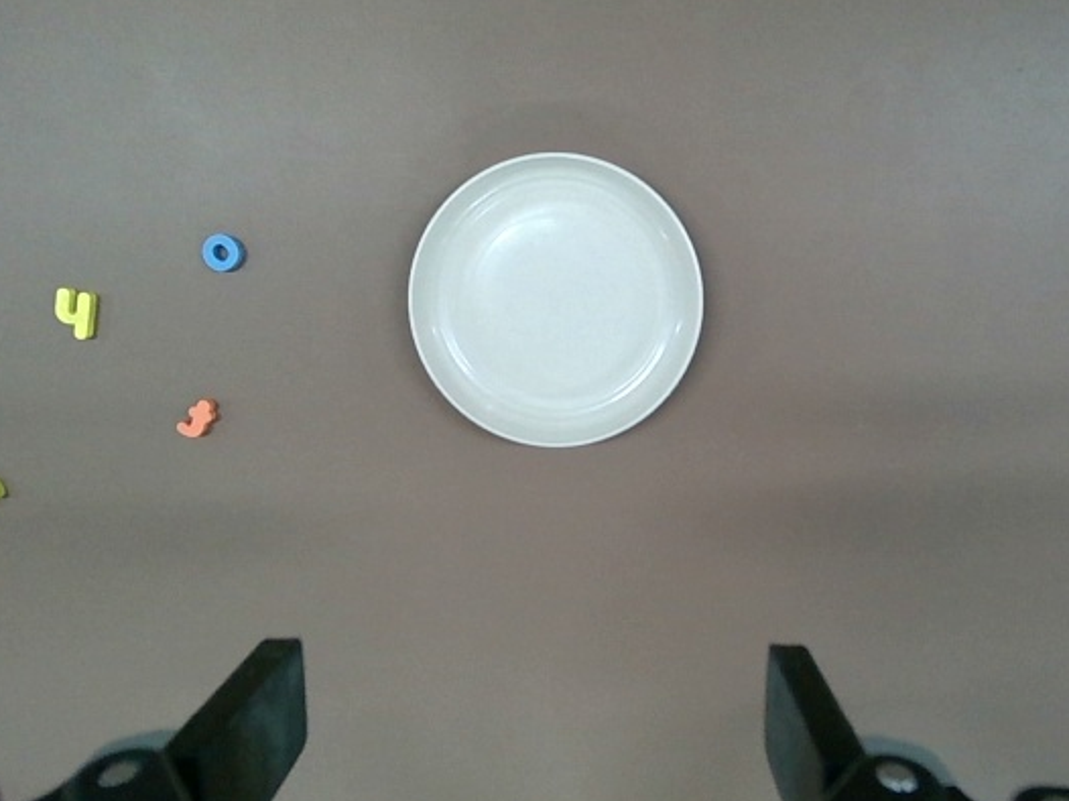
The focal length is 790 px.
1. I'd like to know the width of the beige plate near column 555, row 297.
20.0 cm wide.
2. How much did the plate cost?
I can't tell the plate's price from the photo.
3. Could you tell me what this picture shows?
A pale round plate sits on a plain grey-brown surface with a few small colourful pieces to its left, and two dark gripper fingers reach in from the bottom.
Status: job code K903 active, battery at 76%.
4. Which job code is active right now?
The active job code is K903.
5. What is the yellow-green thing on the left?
A small number 4
